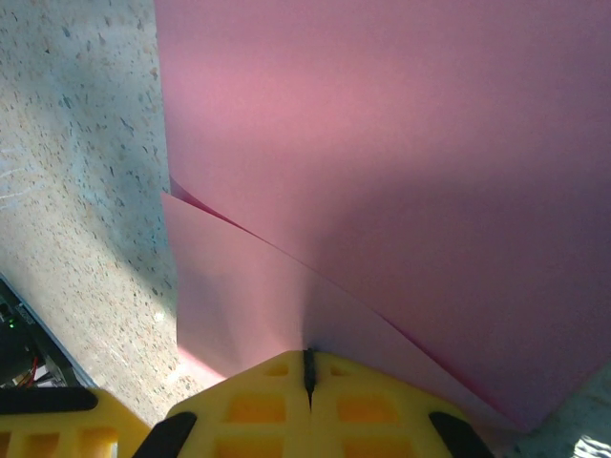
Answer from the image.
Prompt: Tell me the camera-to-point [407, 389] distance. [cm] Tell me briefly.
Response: Estimated at 7.0 centimetres.

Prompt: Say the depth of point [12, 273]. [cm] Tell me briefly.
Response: Roughly 38.4 centimetres.

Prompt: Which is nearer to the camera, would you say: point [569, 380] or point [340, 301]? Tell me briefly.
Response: That's point [569, 380].

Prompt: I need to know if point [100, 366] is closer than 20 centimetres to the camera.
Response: no

